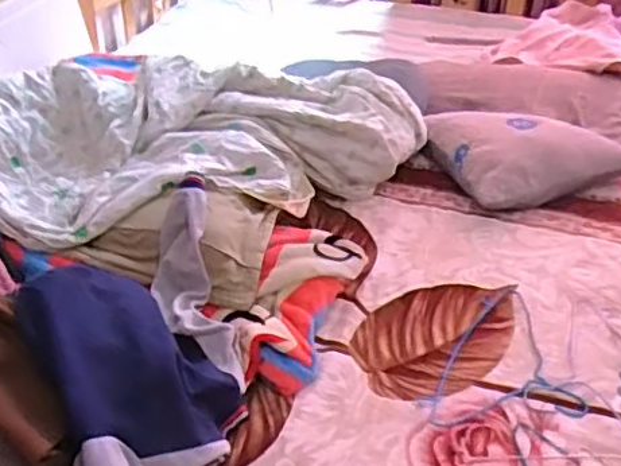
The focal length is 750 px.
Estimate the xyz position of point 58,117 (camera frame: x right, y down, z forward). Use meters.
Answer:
(-0.598, -0.273, 1.753)

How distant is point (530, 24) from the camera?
101.14 inches

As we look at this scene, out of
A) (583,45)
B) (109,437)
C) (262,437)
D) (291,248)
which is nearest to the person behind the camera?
(109,437)

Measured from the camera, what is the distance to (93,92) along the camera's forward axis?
67.29 inches

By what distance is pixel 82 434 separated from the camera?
40.93 inches

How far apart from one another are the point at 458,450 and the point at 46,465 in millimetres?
620

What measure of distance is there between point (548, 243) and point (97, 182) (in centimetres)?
96.5

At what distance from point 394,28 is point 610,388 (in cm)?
170.4

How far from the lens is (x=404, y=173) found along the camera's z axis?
6.018 ft

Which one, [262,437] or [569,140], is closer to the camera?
[262,437]

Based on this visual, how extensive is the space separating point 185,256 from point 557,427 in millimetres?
693

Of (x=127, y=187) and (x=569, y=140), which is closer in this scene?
(x=127, y=187)

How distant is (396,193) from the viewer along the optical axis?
1.766 meters

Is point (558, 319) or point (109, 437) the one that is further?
point (558, 319)

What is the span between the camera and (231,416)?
119.0 cm

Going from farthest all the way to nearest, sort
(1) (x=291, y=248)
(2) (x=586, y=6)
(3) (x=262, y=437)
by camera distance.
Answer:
(2) (x=586, y=6) → (1) (x=291, y=248) → (3) (x=262, y=437)

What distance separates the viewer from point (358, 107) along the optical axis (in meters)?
1.727

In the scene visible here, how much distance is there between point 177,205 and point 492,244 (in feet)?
2.217

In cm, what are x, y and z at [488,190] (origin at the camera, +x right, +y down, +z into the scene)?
(39.6, -9.5, 169.7)

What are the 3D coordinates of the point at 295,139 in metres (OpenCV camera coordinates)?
(-0.033, -0.209, 1.670)

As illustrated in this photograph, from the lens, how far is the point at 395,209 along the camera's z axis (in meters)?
1.716

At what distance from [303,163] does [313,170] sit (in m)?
0.026

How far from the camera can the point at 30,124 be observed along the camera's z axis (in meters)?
1.700
